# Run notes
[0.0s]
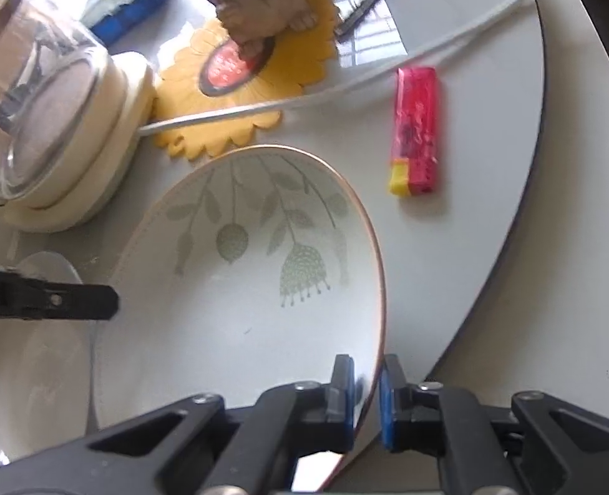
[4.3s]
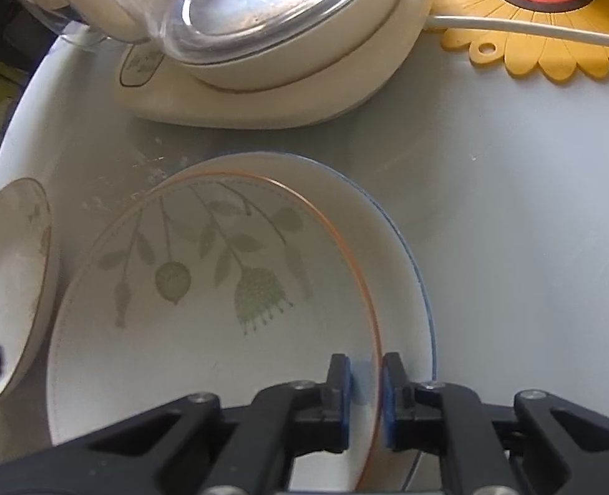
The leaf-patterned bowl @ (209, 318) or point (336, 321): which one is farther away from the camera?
The leaf-patterned bowl @ (209, 318).
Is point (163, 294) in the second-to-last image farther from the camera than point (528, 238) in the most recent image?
Yep.
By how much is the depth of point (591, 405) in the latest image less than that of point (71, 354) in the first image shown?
14.8 cm.
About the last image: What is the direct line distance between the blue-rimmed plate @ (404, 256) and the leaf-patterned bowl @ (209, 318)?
About 9.1 cm.
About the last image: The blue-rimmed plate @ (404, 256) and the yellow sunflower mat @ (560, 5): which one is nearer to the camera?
The blue-rimmed plate.
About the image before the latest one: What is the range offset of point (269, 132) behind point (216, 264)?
About 8.7 cm.
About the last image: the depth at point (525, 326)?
About 17.1 cm.
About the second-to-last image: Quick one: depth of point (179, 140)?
About 33.0 cm.
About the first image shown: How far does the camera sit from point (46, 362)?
About 31.2 cm.
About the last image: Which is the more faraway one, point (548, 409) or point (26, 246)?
Point (26, 246).
